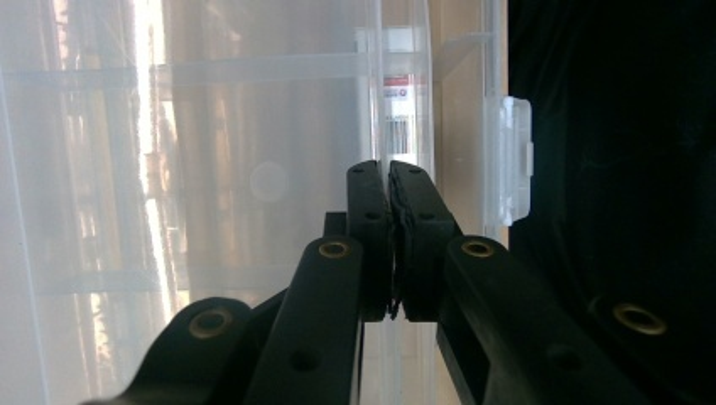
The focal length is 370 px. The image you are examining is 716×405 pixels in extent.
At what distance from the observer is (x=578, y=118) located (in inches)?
10.69

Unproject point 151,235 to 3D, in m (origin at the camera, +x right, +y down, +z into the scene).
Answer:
(-0.117, 0.018, 0.206)

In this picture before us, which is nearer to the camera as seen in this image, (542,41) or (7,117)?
(7,117)

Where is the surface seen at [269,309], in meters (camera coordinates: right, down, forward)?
(-0.017, 0.020, 0.069)

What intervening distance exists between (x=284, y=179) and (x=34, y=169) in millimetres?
139

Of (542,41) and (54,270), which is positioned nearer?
(54,270)

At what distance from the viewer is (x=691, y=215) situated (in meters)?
0.220

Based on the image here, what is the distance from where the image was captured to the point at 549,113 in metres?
0.287

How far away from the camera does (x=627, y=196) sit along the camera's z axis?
0.823ft

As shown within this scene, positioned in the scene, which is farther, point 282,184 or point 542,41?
point 542,41

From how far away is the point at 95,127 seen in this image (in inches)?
7.80

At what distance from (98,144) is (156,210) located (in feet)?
0.154

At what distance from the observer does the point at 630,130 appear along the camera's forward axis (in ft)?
0.800

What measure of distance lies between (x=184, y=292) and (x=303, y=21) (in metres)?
0.165

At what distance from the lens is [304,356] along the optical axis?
2.11 inches

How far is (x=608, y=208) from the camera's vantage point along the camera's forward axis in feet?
0.860

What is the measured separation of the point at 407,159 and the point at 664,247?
190mm

